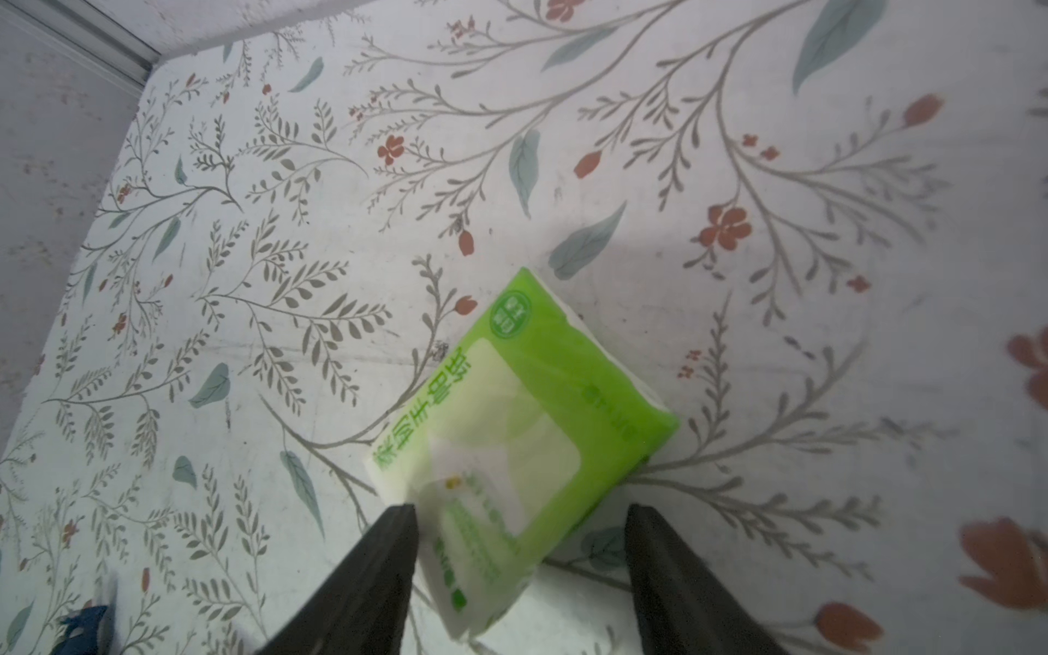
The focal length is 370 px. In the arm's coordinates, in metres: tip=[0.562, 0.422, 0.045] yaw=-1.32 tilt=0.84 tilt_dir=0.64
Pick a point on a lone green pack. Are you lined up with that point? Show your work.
Lone green pack: at (528, 408)
Where the gripper would land, going straight down: (521, 530)
Offset right in the picture ≈ 0.008 m
Offset up in the picture ≈ 0.027 m
Picture right, in the arm's axes = (cos(yaw), sin(yaw)) = (cos(-1.32), sin(-1.32)) = (0.248, -0.969)
Picture up, in the arm's axes = (-sin(yaw), cos(yaw)) = (0.969, 0.248)
Move = offset right * picture right + offset up * picture up = 0.008 * (0.248, -0.969) + 0.027 * (0.969, 0.248) = (0.028, -0.001) m
New position = tip + move = (0.562, 0.422) + (0.028, -0.001) = (0.590, 0.421) m
Length of the move = sqrt(0.028^2 + (-0.001)^2) = 0.028 m
Lined up (within 0.02 m)? 0.028 >= 0.02, so no
